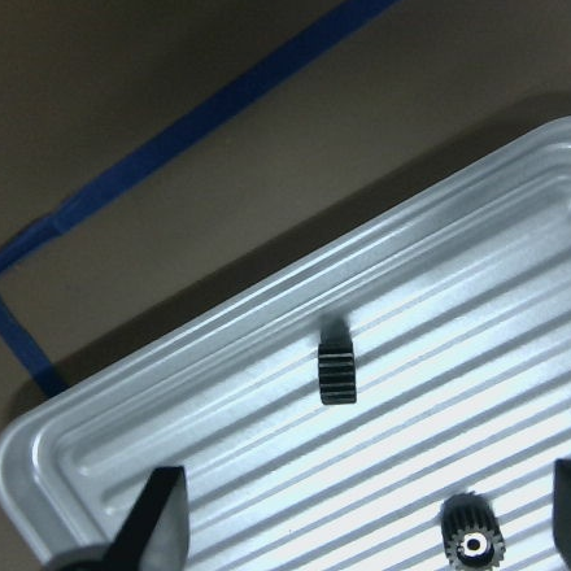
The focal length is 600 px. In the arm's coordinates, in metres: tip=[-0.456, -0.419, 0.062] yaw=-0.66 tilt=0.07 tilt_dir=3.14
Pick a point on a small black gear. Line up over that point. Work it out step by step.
Small black gear: at (473, 539)
Where the gripper would land: (365, 399)
Offset right in the image ≈ 0.038 m
Offset up in the image ≈ -0.050 m
Image right, in the arm's axes = (cos(yaw), sin(yaw)) = (cos(-0.66), sin(-0.66)) = (0.790, -0.613)
Image up, in the arm's axes = (-sin(yaw), cos(yaw)) = (0.613, 0.790)
Move = offset right × image right + offset up × image up = 0.038 × (0.790, -0.613) + (-0.050) × (0.613, 0.790) = (-0.001, -0.063) m
Target = tip + move = (-0.456, -0.419) + (-0.001, -0.063) = (-0.457, -0.482) m
Distance to move = √((-0.001)² + (-0.063)²) = 0.063 m
Already lined up (within 0.02 m)? 0.063 ≥ 0.02, so no
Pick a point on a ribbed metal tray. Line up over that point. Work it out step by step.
Ribbed metal tray: at (536, 312)
Where the gripper would land: (365, 399)
Offset right in the image ≈ 0.060 m
Offset up in the image ≈ 0.032 m
Image right, in the arm's axes = (cos(yaw), sin(yaw)) = (cos(-0.66), sin(-0.66)) = (0.790, -0.613)
Image up, in the arm's axes = (-sin(yaw), cos(yaw)) = (0.613, 0.790)
Move = offset right × image right + offset up × image up = 0.060 × (0.790, -0.613) + 0.032 × (0.613, 0.790) = (0.067, -0.011) m
Target = tip + move = (-0.456, -0.419) + (0.067, -0.011) = (-0.389, -0.430) m
Distance to move = √(0.067² + (-0.011)²) = 0.068 m
Already lined up (within 0.02 m)? 0.068 ≥ 0.02, so no
